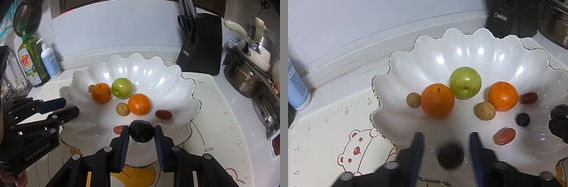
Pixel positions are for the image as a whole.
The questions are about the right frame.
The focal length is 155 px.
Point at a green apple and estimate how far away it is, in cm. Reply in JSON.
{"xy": [465, 83], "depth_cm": 21.5}
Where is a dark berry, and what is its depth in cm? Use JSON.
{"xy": [522, 119], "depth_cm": 20.2}
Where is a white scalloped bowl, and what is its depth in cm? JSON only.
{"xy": [423, 51], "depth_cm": 25.9}
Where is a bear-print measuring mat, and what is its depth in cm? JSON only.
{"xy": [347, 127], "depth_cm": 21.6}
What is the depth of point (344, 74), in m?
0.307
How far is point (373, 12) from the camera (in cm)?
27.3
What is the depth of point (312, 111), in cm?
23.6
